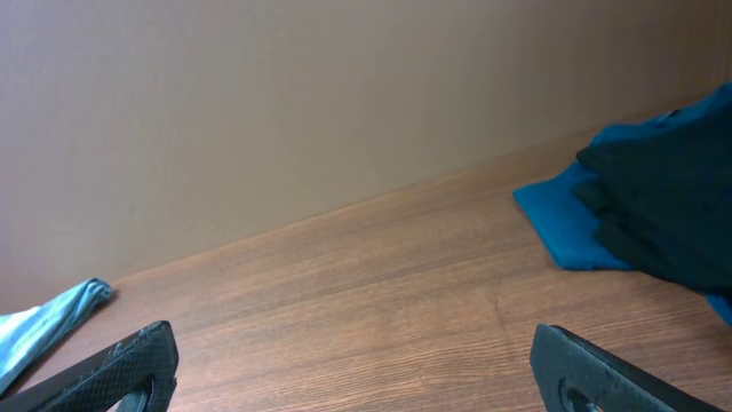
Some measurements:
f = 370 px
- What's the left-right separation from the fingertips to the black garment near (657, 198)?
- 247 millimeters right
- Let me know the depth of the black garment.
- 310 millimeters
